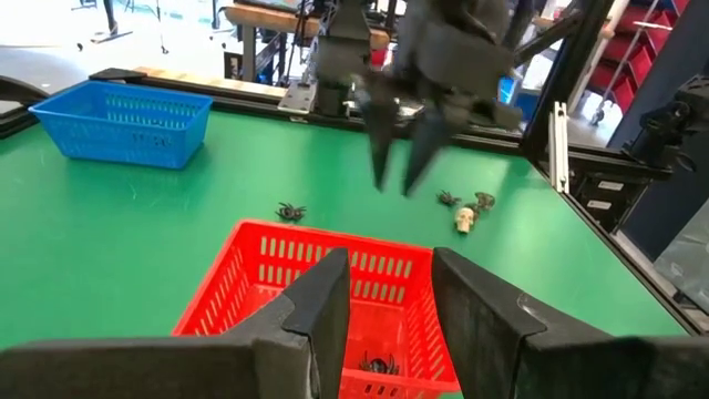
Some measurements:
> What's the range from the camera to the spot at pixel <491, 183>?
21.1 inches
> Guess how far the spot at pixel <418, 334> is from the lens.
10.0 inches
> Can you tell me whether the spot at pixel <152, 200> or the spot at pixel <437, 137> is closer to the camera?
the spot at pixel <437, 137>
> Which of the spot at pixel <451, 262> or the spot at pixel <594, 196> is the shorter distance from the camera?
the spot at pixel <451, 262>
